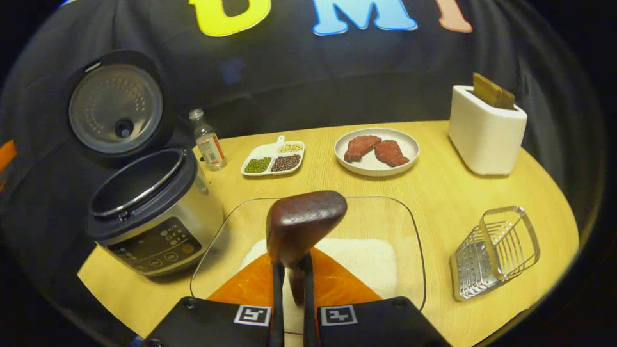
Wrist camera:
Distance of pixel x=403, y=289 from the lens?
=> 8.1 inches
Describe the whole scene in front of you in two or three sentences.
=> A light wooden table in front of a dark cloth backdrop holds an open rice cooker, a small bottle, a divided dish of beans or grains, a plate with two reddish-brown pieces that look like meat, a white toaster and a metal grater. In the middle is a clear board with a white area on it. My gripper, with orange fingers, is in the foreground, with a dark brown wooden-looking object at its tips.
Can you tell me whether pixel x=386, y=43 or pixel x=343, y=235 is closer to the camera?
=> pixel x=343, y=235
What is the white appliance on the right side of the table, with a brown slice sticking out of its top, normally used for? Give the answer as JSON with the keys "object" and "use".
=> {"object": "toaster", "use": "toasting slices of bread"}
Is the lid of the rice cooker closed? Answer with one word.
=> No
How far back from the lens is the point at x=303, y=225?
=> 2.9 inches
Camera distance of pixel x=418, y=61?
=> 22.3 inches
